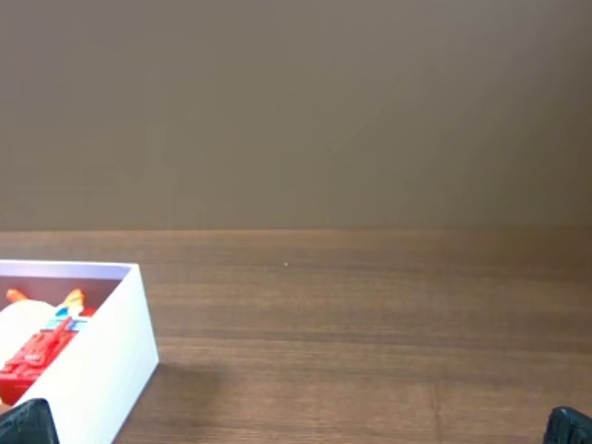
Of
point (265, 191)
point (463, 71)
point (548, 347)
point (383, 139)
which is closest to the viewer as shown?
point (548, 347)

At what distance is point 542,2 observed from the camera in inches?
20.14

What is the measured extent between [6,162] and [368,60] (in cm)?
46.6

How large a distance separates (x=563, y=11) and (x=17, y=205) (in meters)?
0.689

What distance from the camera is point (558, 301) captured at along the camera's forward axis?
45.9 centimetres

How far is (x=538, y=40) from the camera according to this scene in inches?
20.75

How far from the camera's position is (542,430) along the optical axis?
0.319 metres

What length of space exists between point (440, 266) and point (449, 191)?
4.50 inches

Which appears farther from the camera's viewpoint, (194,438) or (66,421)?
(194,438)

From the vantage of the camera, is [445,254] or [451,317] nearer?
[451,317]

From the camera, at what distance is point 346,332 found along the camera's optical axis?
431 mm

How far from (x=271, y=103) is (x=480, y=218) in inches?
11.46

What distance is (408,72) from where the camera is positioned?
55.2 cm

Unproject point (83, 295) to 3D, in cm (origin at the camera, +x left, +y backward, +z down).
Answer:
(16.4, -38.8, 5.8)

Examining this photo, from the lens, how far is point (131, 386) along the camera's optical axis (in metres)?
0.355

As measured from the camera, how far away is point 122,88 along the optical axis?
23.21 inches

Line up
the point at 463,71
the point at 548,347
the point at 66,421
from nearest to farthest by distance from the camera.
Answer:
the point at 66,421 → the point at 548,347 → the point at 463,71

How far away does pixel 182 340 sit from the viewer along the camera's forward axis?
17.05 inches

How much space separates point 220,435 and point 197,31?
16.59 inches

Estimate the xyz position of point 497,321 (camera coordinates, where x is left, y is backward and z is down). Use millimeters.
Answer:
(-180, -435, 89)

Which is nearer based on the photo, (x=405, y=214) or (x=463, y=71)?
(x=463, y=71)

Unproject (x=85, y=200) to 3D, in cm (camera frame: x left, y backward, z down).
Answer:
(27.2, -65.4, -2.7)

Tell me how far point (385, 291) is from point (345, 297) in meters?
0.041
